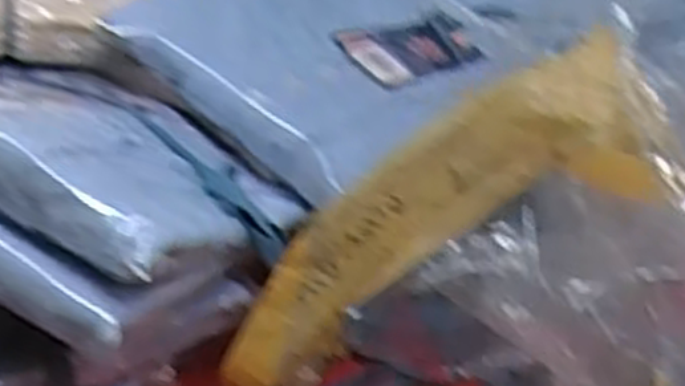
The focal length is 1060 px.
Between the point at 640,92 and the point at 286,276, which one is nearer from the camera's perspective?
the point at 640,92

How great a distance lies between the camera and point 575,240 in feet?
1.628

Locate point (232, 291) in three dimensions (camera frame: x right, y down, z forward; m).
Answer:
(-0.056, 0.050, 0.542)

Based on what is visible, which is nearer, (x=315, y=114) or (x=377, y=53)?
(x=315, y=114)

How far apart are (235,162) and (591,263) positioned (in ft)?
0.669

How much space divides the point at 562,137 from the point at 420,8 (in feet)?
1.081

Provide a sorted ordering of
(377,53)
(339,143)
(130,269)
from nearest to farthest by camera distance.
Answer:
(130,269) < (339,143) < (377,53)

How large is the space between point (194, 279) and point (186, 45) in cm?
18.6

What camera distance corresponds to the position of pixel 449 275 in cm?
46.2

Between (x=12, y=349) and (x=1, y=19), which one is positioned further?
(x=1, y=19)

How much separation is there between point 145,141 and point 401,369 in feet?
0.589

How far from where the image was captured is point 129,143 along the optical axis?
1.687 ft

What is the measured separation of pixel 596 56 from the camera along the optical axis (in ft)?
1.476

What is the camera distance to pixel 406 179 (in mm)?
481

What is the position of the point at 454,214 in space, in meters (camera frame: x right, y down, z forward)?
(0.051, 0.010, 0.482)

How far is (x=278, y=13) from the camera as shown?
0.678m

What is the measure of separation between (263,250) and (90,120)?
0.347 ft

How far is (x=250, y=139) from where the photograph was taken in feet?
1.953

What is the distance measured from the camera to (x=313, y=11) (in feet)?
2.279

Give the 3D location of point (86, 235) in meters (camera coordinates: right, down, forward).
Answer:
(-0.101, 0.017, 0.420)

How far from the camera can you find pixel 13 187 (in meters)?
0.430

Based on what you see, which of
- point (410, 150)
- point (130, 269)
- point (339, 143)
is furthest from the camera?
point (339, 143)

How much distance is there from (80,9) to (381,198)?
236mm
